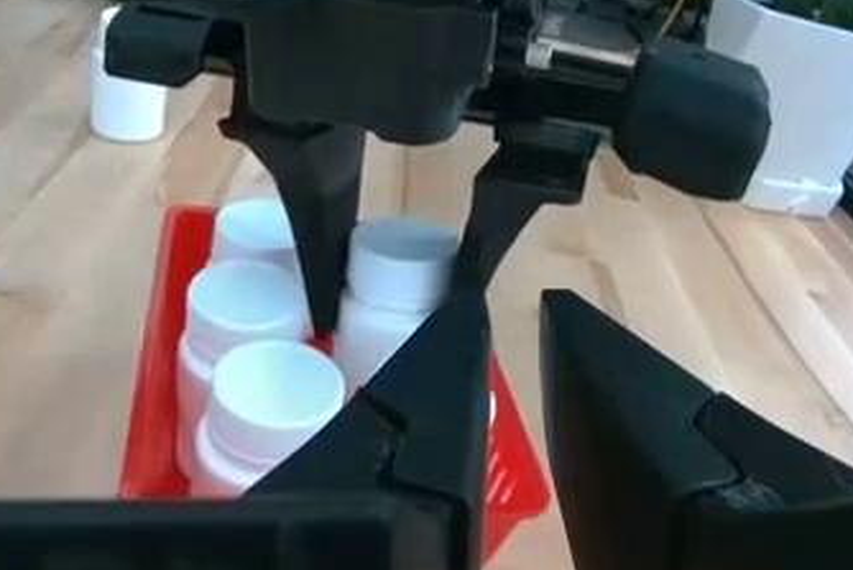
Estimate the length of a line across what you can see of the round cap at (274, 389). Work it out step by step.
Real span ≈ 3.6 cm
Opposite edges: (220, 444), (314, 350)
Span in pixels = sqrt((314 - 220)^2 + (444 - 350)^2) = 133 px
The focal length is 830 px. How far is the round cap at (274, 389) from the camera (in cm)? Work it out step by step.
Distance = focal length * real span / span in pixels = 830 * 3.6 / 133 = 22.5 cm
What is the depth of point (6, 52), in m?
0.57
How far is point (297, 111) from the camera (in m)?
0.18
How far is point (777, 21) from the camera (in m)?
0.57
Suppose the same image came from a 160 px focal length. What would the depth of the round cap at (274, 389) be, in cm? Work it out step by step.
Distance = focal length * real span / span in pixels = 160 * 3.6 / 133 = 4.3 cm
